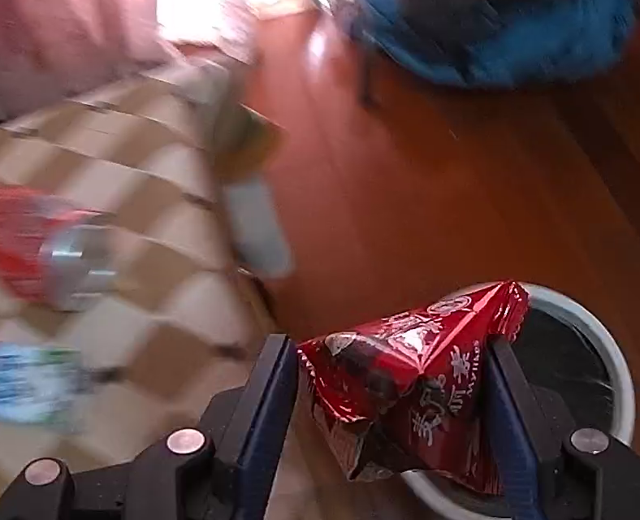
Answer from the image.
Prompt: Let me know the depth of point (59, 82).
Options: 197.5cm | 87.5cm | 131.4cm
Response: 87.5cm

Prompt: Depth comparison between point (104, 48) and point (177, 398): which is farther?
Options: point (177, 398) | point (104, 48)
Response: point (104, 48)

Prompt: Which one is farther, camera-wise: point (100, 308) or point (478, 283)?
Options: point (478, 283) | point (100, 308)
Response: point (478, 283)

